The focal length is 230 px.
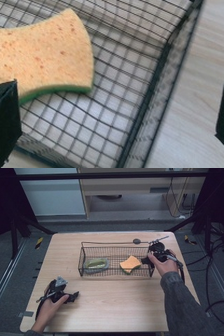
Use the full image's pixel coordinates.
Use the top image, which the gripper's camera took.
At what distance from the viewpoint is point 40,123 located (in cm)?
20.9

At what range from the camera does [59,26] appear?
0.21 m

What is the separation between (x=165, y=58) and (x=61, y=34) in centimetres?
10.4

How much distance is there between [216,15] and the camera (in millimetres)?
254

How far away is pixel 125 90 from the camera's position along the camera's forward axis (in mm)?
223

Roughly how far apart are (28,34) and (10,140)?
0.14m

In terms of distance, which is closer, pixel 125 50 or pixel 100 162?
pixel 100 162

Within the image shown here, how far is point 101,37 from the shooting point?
9.33 inches

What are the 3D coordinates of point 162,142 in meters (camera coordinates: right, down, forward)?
(0.044, 0.052, 0.212)

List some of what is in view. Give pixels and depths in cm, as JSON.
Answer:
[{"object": "orange sponge", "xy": [34, 58], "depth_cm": 19.6}]

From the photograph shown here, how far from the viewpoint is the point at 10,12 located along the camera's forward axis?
239 mm

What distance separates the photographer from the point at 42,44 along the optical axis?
20.1 centimetres

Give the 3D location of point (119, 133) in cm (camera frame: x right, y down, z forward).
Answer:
(0.6, 4.4, 21.1)

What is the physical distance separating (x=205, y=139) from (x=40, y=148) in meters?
0.15

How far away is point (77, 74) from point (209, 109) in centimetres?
12.6

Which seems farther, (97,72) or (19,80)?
(97,72)

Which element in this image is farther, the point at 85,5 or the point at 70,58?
the point at 85,5

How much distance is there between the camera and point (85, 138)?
0.683 feet
